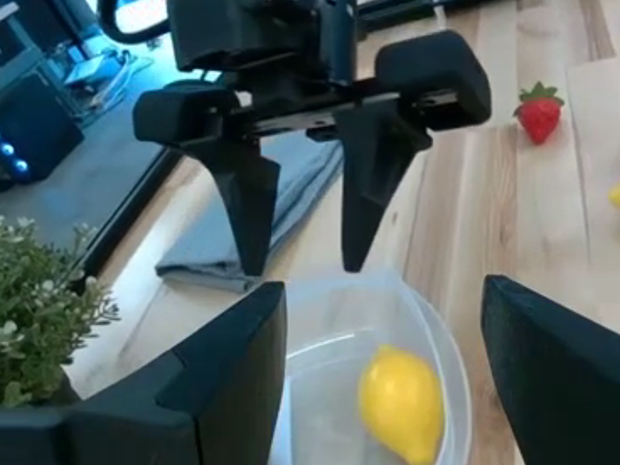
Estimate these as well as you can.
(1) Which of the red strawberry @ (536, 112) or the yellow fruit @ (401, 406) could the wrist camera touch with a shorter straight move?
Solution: the yellow fruit
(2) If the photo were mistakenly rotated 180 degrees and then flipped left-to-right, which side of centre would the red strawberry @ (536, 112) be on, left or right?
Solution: right
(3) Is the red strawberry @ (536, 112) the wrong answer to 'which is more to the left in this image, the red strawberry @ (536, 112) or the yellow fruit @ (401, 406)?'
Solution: yes
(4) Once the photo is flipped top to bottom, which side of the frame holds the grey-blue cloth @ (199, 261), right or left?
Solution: left
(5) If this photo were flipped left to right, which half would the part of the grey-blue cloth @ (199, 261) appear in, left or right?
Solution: right
